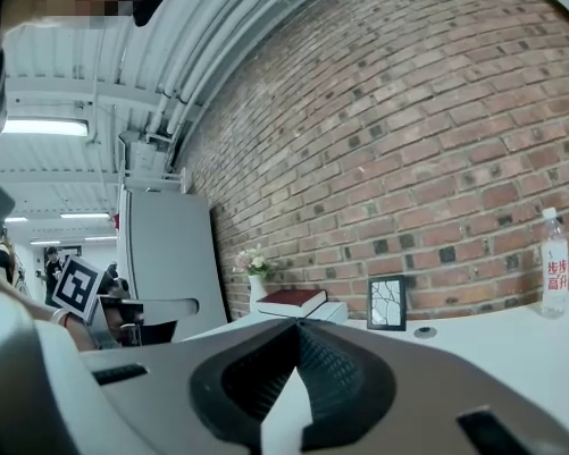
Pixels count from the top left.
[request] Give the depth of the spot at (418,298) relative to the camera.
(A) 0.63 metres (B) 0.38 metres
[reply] B
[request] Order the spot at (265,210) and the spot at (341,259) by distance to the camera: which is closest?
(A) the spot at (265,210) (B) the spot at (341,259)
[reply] B
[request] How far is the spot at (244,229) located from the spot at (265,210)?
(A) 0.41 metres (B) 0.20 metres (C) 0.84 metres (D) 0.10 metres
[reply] B
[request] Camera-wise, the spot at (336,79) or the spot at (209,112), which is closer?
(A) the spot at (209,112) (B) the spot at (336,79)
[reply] B
